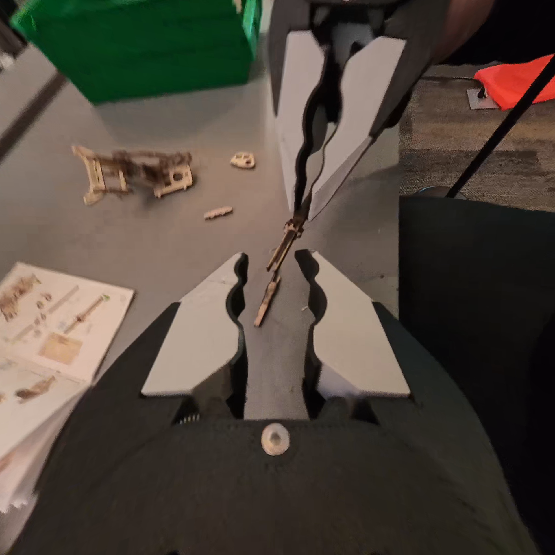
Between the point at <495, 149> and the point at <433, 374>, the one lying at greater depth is the point at <495, 149>.
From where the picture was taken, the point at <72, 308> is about 24.0cm away.
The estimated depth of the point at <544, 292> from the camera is 18.6cm.
